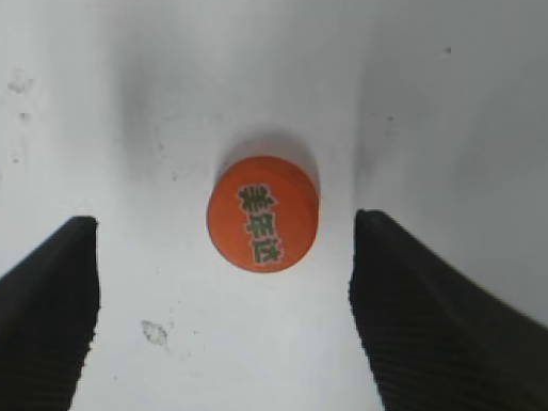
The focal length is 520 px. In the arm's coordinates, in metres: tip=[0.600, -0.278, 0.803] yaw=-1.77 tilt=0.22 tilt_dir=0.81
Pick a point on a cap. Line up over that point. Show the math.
Cap: at (262, 214)
Going straight down, the gripper lands at: (231, 239)
Error right in the image: about 0.008 m
Error up in the image: about 0.008 m
Image right, in the arm's axes = (cos(yaw), sin(yaw)) = (cos(-1.77), sin(-1.77)) = (-0.198, -0.980)
Image up, in the arm's axes = (-sin(yaw), cos(yaw)) = (0.980, -0.198)
Move = error right * image right + error up * image up = 0.008 * (-0.198, -0.980) + 0.008 * (0.980, -0.198) = (0.006, -0.009) m
Target = tip + move = (0.600, -0.278) + (0.006, -0.009) = (0.606, -0.287) m
Distance to move = sqrt(0.006^2 + (-0.009)^2) = 0.011 m
Lined up to begin with (within 0.02 m)? 0.011 < 0.02, so yes
